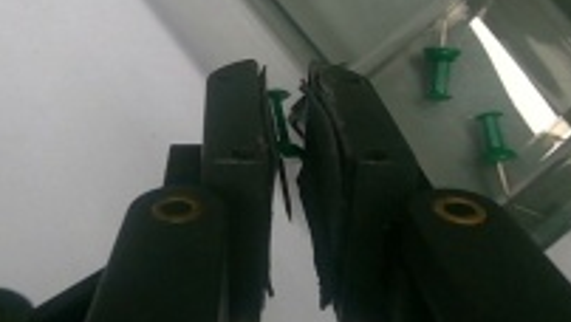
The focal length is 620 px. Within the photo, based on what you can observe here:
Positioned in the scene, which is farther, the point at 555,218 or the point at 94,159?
the point at 94,159

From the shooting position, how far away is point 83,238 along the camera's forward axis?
0.161 meters

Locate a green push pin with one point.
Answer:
(281, 122)

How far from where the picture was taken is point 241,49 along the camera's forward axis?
0.535 ft

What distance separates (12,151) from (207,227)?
0.373 feet

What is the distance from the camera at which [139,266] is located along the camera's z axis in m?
0.062

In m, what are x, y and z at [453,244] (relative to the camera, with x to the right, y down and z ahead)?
(0.018, 0.009, 0.069)

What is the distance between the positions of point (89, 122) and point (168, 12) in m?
0.037

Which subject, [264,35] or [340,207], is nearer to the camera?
[340,207]

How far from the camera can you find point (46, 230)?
0.161 meters

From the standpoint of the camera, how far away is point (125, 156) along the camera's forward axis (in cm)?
16.2

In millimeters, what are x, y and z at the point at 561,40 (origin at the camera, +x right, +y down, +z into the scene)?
(71, -32, 163)

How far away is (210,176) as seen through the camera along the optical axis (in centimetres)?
7.5

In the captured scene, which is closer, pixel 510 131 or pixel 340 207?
pixel 340 207

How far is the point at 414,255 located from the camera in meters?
0.072

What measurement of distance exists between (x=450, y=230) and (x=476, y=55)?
0.104 m

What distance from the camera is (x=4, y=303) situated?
60mm
